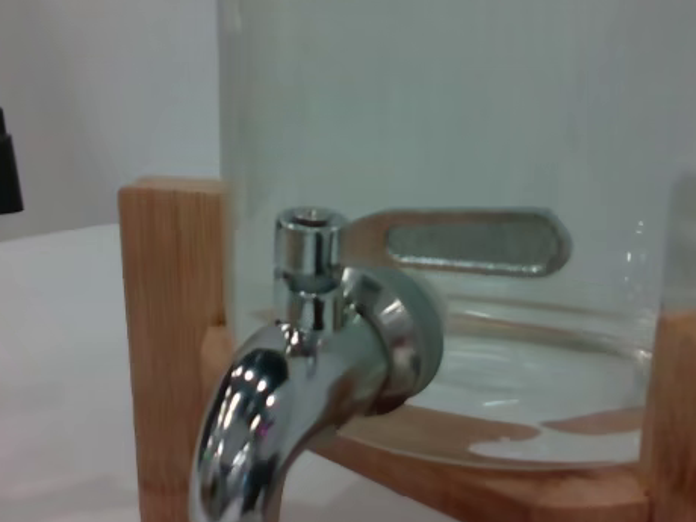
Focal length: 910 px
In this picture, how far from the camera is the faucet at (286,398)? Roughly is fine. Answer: Somewhere near 170 millimetres.
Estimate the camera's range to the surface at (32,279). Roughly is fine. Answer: 605 millimetres, roughly.
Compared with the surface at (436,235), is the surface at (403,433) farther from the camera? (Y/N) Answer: Y
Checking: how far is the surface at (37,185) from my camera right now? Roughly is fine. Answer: I'd say 786 millimetres.
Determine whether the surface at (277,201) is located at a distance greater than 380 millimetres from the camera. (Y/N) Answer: N
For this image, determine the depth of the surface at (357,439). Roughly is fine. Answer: It's 214 millimetres away.
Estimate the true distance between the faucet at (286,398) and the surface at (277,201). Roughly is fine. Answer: It comes to 50 millimetres.
